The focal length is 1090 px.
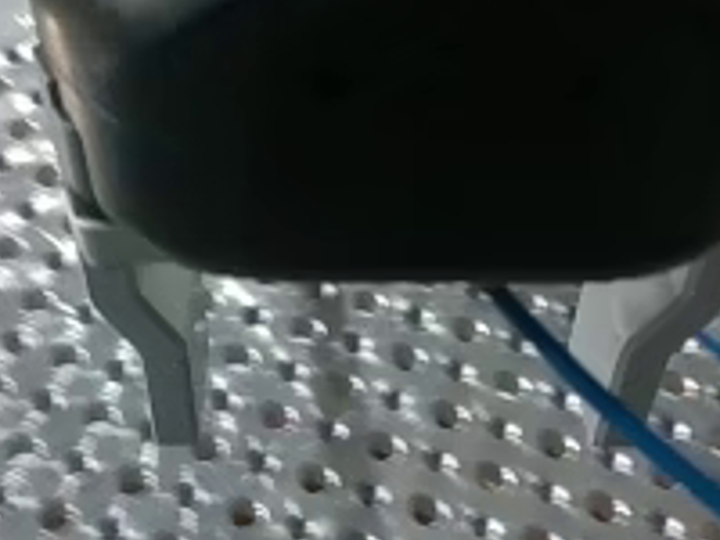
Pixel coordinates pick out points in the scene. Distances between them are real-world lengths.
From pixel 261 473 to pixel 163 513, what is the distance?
0.085 feet

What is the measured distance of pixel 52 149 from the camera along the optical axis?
0.324 meters

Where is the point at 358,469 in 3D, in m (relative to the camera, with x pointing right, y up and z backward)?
(0.000, -0.050, -0.270)

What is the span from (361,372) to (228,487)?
0.159ft

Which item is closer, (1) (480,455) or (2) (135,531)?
(2) (135,531)

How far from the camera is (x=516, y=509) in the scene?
0.880 ft

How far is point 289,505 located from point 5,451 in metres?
0.071

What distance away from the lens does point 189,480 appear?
0.264m

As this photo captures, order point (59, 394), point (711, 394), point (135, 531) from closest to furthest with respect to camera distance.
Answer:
point (135, 531) → point (59, 394) → point (711, 394)

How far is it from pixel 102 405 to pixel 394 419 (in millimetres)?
75

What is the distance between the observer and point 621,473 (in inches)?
10.97

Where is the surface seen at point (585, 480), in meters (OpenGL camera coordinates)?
(0.057, -0.053, -0.275)

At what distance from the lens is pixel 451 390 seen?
0.287 metres

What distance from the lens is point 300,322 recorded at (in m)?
0.296

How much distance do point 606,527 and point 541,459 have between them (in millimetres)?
23

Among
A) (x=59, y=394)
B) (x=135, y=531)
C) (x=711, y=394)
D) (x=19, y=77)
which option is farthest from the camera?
(x=19, y=77)

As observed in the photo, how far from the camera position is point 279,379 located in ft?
0.932

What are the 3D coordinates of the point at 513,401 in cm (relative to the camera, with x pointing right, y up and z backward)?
(4.0, -3.5, -28.7)

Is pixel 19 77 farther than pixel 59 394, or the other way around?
pixel 19 77

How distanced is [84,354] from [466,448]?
0.102m

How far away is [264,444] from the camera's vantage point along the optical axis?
10.71 inches

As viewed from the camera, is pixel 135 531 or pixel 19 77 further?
pixel 19 77

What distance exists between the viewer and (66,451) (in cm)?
26.5
